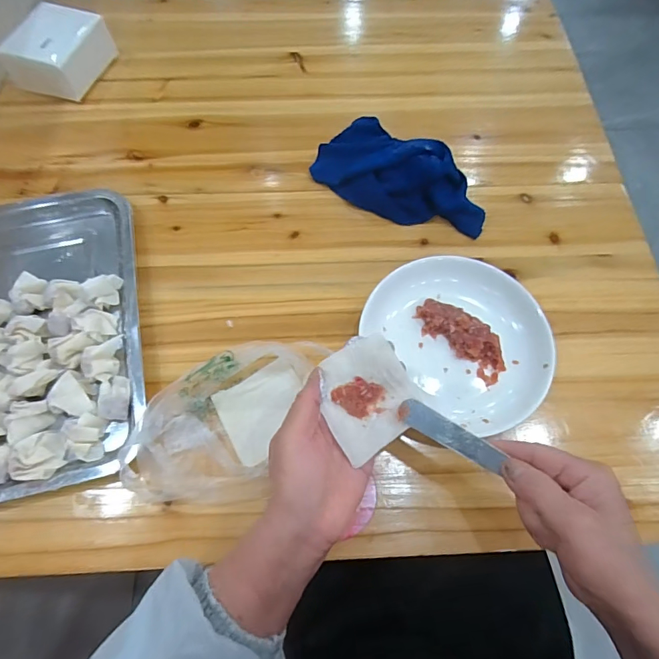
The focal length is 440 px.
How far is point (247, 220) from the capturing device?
19.24 inches

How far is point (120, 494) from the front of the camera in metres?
0.372

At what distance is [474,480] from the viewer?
0.378 metres

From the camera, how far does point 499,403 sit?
0.393 metres

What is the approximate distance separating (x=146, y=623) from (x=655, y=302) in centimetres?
52.9

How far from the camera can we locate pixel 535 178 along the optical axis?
53.0 centimetres

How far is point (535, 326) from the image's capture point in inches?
16.07

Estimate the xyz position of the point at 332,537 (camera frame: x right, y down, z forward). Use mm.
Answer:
(2, 141, 296)

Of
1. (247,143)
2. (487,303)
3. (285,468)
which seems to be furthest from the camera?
(247,143)

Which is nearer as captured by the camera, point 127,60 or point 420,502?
point 420,502

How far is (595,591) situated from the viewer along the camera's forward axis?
0.262 m

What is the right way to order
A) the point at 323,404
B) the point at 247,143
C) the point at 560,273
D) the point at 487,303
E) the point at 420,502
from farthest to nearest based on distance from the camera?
the point at 247,143
the point at 560,273
the point at 487,303
the point at 420,502
the point at 323,404

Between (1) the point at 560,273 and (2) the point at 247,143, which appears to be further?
(2) the point at 247,143

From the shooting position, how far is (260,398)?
1.320 feet

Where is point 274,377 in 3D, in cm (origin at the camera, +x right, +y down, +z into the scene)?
(-5.2, 4.5, 41.2)

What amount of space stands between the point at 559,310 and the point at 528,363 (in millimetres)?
87

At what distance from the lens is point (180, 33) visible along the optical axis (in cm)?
61.4

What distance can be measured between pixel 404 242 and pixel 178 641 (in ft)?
1.302

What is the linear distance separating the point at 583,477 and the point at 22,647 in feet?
2.281

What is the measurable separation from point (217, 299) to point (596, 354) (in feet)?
1.271

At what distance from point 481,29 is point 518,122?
0.693ft

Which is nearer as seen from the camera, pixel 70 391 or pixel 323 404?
pixel 323 404

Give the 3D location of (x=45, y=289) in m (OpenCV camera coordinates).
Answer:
(-0.277, -0.039, 0.426)
